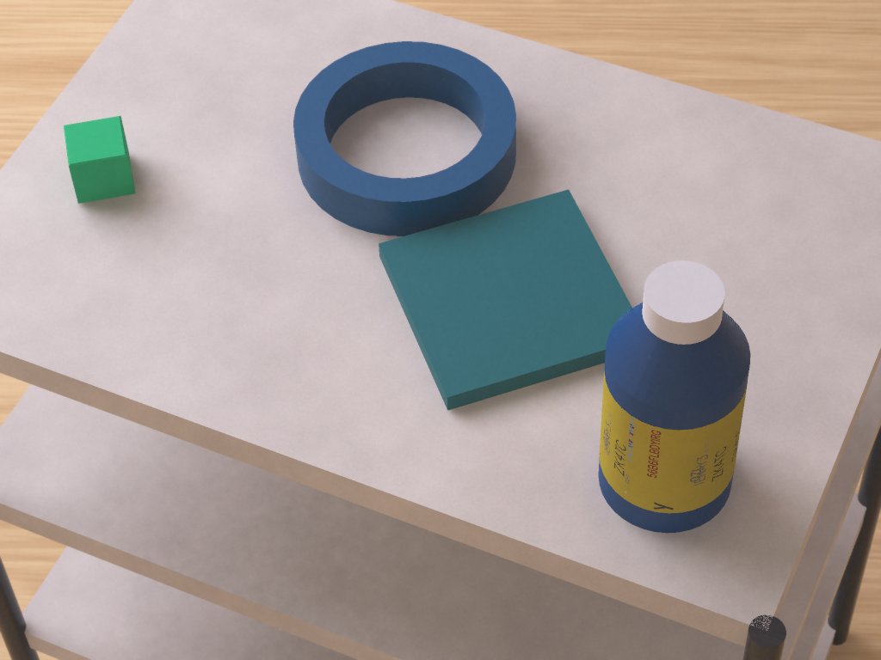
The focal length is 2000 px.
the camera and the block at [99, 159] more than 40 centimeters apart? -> yes
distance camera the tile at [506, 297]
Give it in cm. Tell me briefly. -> The camera is separated from the tile at [506, 297] by 89.2 centimeters.
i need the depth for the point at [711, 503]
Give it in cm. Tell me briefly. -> In this image, the depth of the point at [711, 503] is roughly 81.6 centimeters.
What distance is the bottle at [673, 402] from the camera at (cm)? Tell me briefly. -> From the viewpoint of this photo, the bottle at [673, 402] is 75.6 centimeters away.
